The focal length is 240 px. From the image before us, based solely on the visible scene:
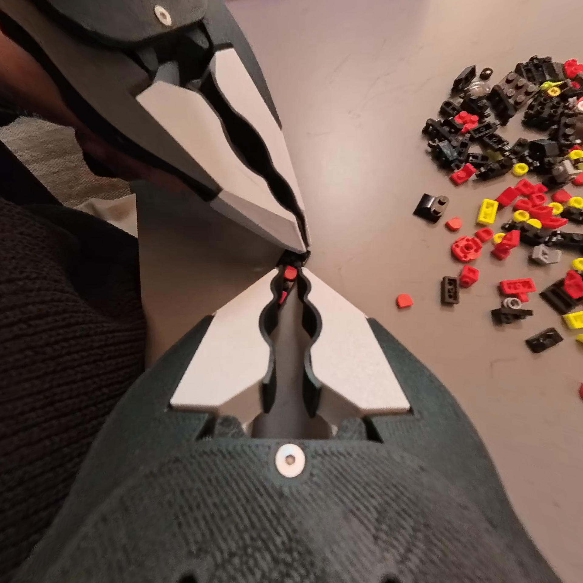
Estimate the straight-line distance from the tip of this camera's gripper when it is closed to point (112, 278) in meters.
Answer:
0.12

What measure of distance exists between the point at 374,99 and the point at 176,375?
0.23m

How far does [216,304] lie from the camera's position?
15.9 cm

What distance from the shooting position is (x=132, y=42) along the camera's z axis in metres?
0.08

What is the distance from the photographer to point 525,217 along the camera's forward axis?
0.15m

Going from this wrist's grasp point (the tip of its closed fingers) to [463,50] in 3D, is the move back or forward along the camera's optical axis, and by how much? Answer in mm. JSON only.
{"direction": "forward", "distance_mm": 43}

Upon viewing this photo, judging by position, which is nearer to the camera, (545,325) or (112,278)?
(545,325)

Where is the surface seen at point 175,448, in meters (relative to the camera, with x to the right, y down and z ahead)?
(-0.026, 0.035, 0.055)

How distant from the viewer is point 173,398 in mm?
65

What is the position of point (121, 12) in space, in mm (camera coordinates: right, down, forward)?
(-56, -92, 81)

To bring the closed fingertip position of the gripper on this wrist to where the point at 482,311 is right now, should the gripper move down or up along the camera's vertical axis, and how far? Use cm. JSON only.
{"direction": "down", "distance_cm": 2.6}

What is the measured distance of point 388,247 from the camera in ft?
0.52

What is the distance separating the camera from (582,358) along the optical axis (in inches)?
5.26

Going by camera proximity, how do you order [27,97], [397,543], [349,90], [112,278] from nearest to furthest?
[397,543]
[27,97]
[112,278]
[349,90]

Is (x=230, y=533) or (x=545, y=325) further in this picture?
(x=545, y=325)

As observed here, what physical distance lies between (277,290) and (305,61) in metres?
0.21

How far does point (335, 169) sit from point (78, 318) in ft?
0.59

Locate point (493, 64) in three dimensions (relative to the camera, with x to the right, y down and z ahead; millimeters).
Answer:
(157, -176, 190)

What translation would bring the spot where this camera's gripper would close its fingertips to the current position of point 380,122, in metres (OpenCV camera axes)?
(0.067, -0.113, 0.032)

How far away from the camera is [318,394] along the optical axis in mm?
72

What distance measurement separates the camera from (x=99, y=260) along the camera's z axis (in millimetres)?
169

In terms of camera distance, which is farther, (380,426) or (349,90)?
(349,90)

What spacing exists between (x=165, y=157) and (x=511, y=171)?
212mm

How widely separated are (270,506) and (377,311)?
123mm

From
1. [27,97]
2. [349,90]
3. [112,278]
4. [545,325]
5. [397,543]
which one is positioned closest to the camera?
[397,543]

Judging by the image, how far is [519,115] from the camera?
176mm

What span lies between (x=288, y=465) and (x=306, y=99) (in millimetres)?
240
